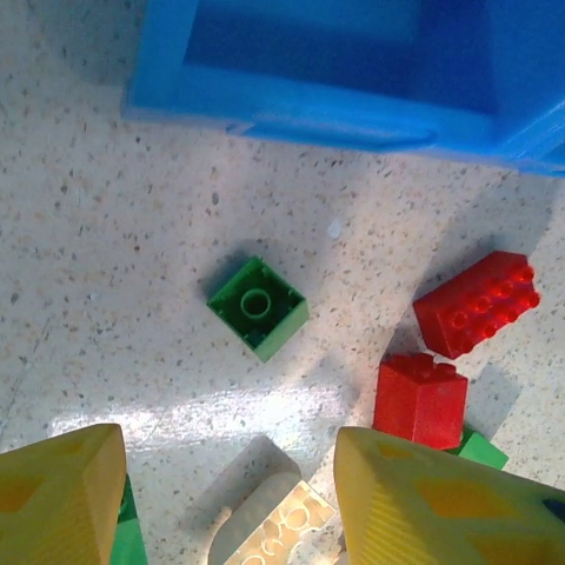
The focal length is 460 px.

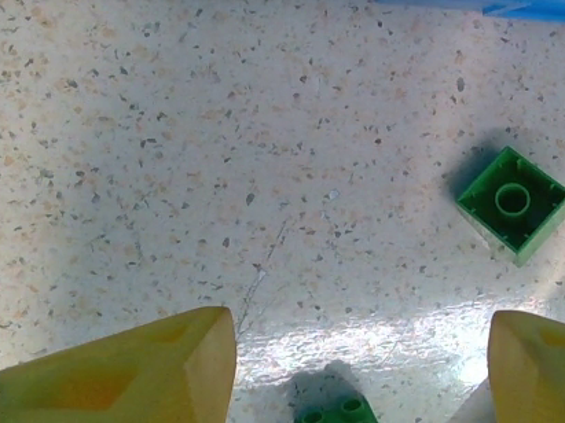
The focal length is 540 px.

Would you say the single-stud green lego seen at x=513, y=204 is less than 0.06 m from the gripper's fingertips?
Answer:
No
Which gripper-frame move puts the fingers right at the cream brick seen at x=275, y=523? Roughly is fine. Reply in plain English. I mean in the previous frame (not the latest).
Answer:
0.02 m right, 0.13 m down and 0.08 m forward in the gripper frame.
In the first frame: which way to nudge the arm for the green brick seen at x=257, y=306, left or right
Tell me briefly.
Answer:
My answer: right.
